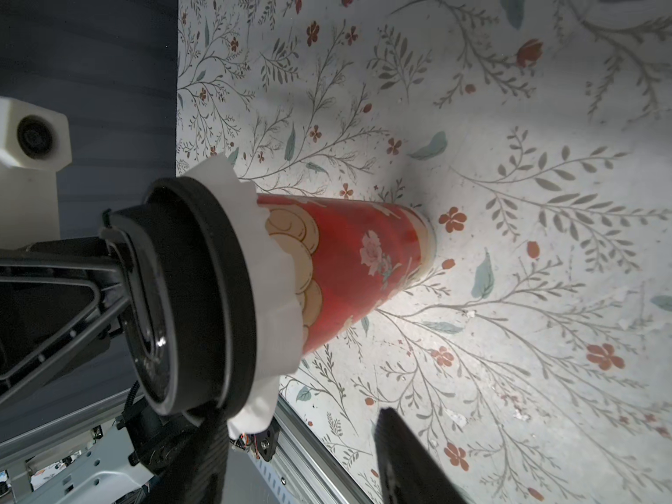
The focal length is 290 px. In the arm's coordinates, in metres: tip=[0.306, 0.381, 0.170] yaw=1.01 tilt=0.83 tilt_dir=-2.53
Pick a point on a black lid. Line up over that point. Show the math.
Black lid: pixel (189, 320)
Spot straight below the gripper: (470, 307)
Gap right in the picture ≈ -0.023 m
Gap up in the picture ≈ 0.034 m (as if seen from straight overhead; perspective puts the point's pixel below the landing spot)
Picture right, in the arm's axes = (cos(yaw), sin(yaw)) = (cos(1.01), sin(1.01)) = (0.532, 0.847)
Picture up, in the arm's axes = (-sin(yaw), cos(yaw)) = (-0.847, 0.532)
Move = gap right · picture right + gap up · picture up = -0.023 · (0.532, 0.847) + 0.034 · (-0.847, 0.532) = (-0.041, -0.001) m
Goal = tip + move = (0.306, 0.381) + (-0.041, -0.001) = (0.265, 0.380) m
Length of the move = √((-0.041)² + (-0.001)²) = 0.041 m
Lined up to begin with (within 0.02 m)? 0.041 ≥ 0.02, so no
